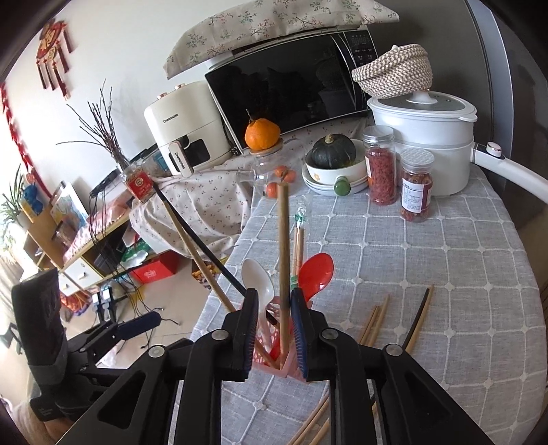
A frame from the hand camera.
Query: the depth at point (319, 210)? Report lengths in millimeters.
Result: Roughly 423mm.
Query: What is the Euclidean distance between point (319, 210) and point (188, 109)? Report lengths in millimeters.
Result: Roughly 466mm.
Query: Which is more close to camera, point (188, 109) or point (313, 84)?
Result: Point (313, 84).
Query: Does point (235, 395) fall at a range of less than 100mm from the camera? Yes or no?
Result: No.
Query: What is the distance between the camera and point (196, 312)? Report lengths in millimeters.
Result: Roughly 771mm.
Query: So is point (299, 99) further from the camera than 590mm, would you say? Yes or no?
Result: No.
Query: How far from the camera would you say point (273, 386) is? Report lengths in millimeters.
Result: Roughly 223mm.
